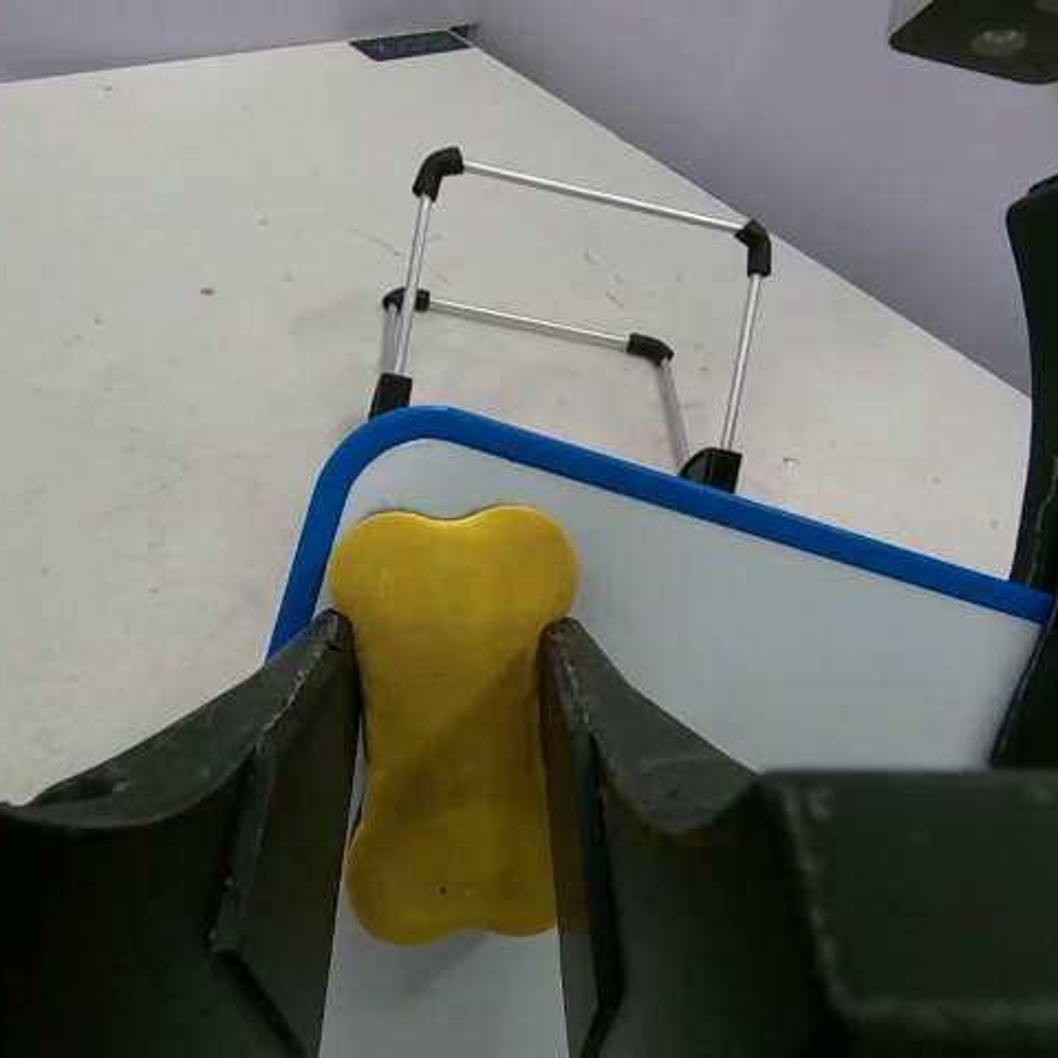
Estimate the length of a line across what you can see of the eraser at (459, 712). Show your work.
Real span ≈ 6.8 cm
Edge pixels: (449, 522), (471, 929)
Apparent span = sqrt((471 - 449)^2 + (929 - 522)^2) = 408 px
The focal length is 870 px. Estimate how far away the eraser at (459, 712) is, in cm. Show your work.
Distance from the camera = focal length * real span / apparent span = 870 * 6.8 / 408 = 14.5 cm
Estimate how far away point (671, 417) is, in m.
0.447
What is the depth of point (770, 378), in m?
0.497
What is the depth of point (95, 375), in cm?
37.0
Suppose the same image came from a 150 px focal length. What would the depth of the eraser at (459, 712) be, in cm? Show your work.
Distance from the camera = focal length * real span / apparent span = 150 * 6.8 / 408 = 2.5 cm
